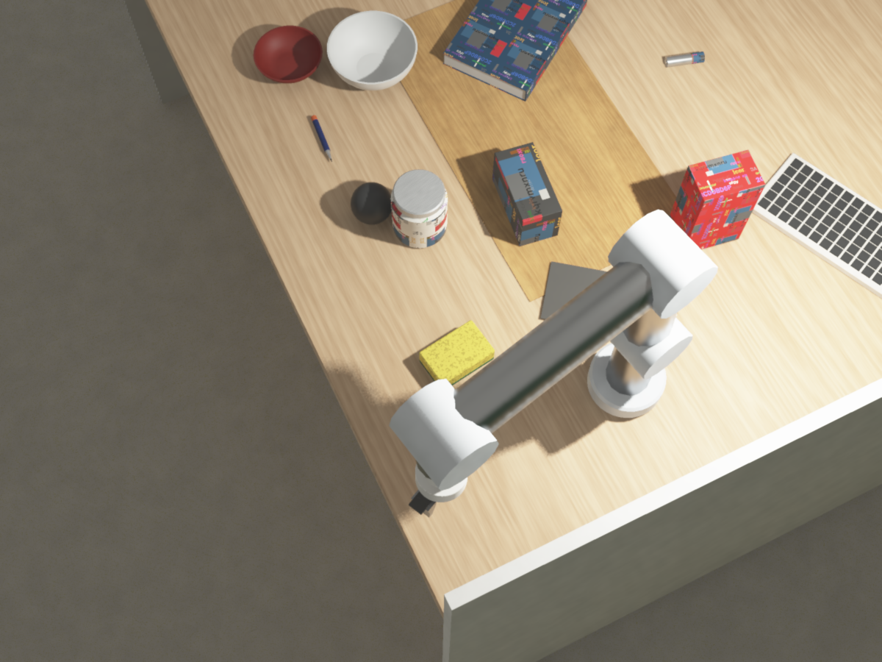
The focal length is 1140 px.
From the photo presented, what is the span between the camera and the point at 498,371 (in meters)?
1.28

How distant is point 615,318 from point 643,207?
22.92 inches

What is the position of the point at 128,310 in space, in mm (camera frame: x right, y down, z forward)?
(-712, -48, 2607)

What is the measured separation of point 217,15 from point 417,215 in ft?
1.92

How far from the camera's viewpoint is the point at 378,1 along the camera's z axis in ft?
6.56

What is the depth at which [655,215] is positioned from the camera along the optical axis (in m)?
1.31

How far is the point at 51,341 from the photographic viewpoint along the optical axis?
8.447ft

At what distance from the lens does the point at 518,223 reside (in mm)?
1761

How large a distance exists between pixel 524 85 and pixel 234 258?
3.335ft

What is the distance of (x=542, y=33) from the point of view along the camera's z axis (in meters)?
1.93

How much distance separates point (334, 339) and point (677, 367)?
518mm

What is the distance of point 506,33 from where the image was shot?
193.3 centimetres

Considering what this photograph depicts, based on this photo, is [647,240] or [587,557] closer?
[647,240]

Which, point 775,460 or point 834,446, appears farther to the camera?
point 834,446

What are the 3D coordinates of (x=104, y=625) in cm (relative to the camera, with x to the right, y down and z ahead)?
(-68.3, 59.6, 231.9)

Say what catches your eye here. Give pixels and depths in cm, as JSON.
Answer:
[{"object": "box", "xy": [717, 198], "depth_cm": 165.0}, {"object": "sponge", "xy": [457, 354], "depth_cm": 169.3}]

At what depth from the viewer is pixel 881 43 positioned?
6.447 ft

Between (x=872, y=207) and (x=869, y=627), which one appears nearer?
(x=872, y=207)
